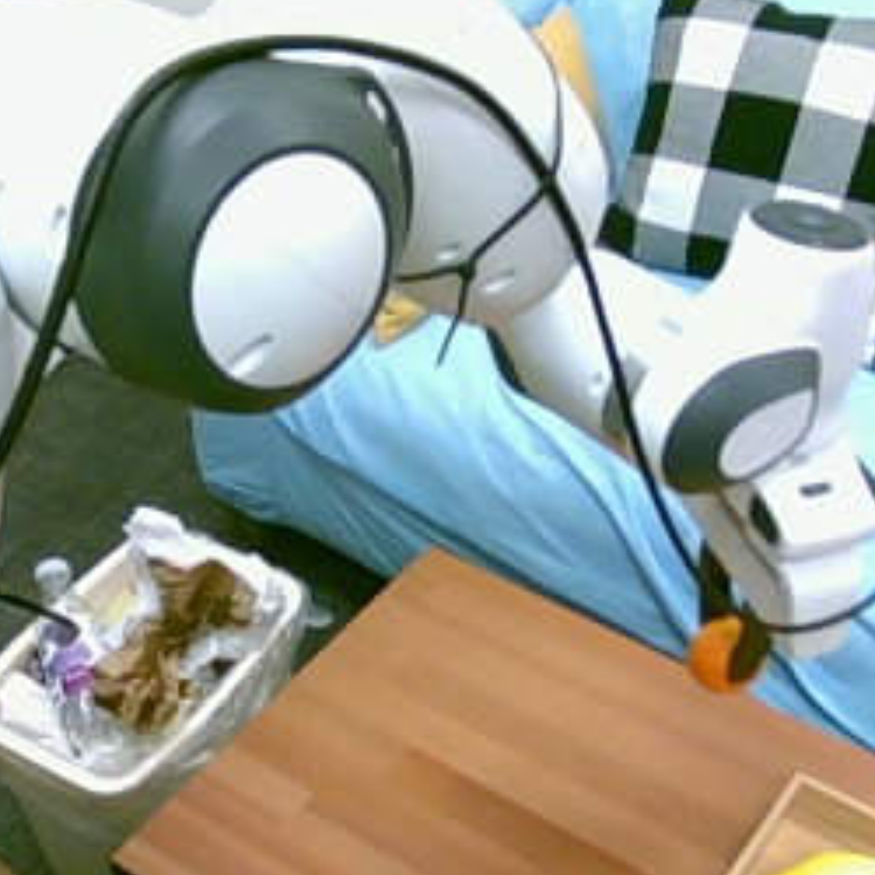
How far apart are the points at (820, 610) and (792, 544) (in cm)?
5.7
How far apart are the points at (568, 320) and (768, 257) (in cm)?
22.4
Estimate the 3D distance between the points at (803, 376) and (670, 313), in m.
0.081
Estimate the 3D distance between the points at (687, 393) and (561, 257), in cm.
21.2
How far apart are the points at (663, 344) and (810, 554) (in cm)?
17.6
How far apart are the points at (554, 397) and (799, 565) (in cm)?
18.4
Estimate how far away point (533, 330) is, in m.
0.598
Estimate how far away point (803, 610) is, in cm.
87.1
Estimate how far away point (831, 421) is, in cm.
84.7
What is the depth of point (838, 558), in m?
0.861
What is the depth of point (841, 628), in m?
0.891
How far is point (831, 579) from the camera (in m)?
0.862
